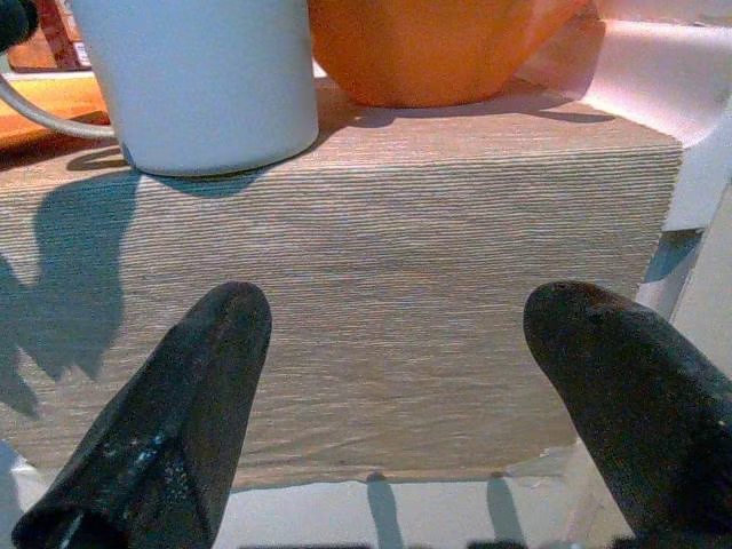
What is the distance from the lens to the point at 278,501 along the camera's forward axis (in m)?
0.283

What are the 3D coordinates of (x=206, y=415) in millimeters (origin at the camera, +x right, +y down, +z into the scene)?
(-23, 21, 66)

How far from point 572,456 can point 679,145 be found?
17.5 cm

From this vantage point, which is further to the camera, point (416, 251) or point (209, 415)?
point (416, 251)

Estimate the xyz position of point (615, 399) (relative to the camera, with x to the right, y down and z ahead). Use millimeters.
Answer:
(40, 21, 74)

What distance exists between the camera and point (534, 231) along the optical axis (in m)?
0.168

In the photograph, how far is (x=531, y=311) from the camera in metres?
0.104

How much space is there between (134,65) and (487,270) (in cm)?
13.8

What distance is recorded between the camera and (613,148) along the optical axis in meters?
0.156

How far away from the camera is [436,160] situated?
0.515ft

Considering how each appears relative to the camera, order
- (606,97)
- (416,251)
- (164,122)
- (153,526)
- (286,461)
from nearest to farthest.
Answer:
1. (153,526)
2. (164,122)
3. (416,251)
4. (606,97)
5. (286,461)

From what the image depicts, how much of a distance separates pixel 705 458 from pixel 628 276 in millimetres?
136

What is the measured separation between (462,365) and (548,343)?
114 mm

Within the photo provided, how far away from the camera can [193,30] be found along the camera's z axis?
0.433ft

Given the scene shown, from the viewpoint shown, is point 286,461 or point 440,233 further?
point 286,461

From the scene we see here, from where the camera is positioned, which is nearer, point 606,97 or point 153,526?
point 153,526

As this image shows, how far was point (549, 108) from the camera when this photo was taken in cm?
20.3

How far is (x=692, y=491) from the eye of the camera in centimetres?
5.9

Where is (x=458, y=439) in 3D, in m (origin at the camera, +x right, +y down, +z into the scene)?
(0.049, 0.090, 0.241)

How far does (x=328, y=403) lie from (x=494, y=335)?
0.086 meters

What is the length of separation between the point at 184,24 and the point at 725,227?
0.198 meters

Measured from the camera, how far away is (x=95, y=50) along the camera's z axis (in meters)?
0.146

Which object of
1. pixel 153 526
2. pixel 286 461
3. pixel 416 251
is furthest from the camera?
pixel 286 461
